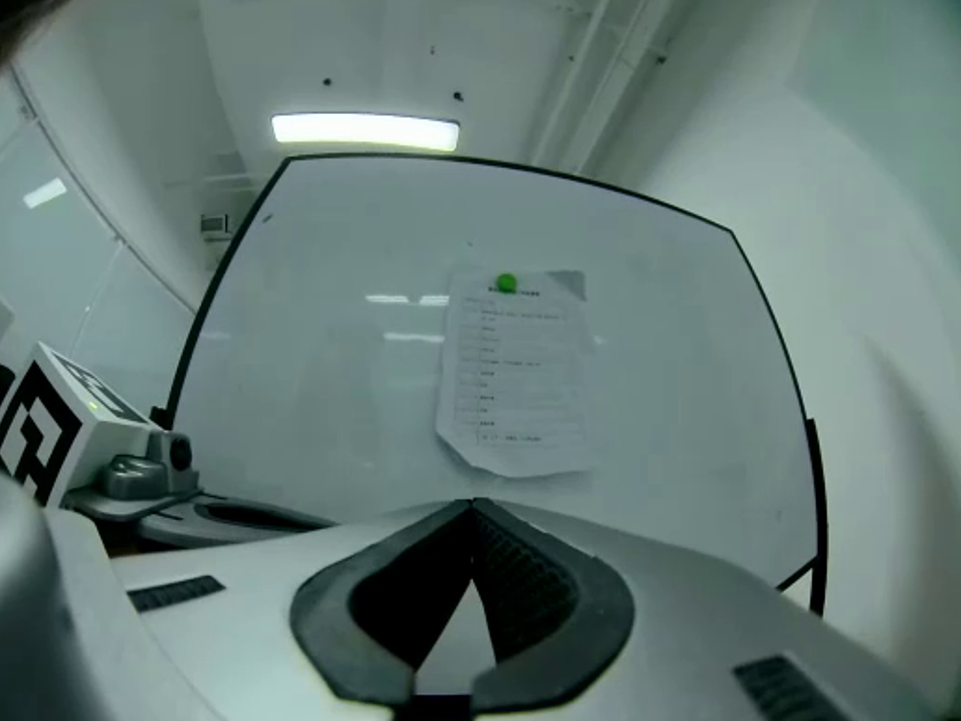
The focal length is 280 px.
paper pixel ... (518,375)
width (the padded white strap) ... not found
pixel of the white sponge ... no white sponge visible
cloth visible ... no
